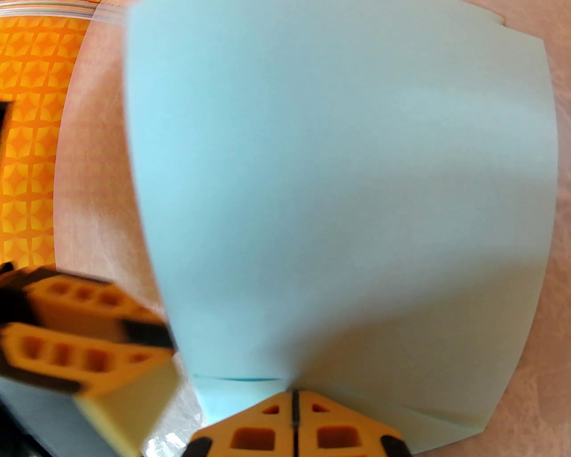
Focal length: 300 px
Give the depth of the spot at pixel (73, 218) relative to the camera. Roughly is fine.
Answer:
11 in
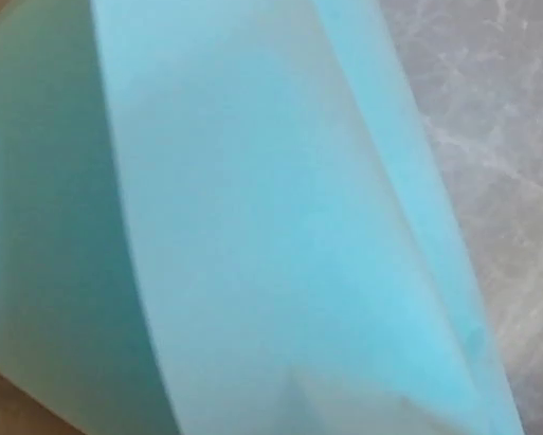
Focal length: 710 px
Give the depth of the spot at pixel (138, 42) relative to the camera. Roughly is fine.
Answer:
3 in
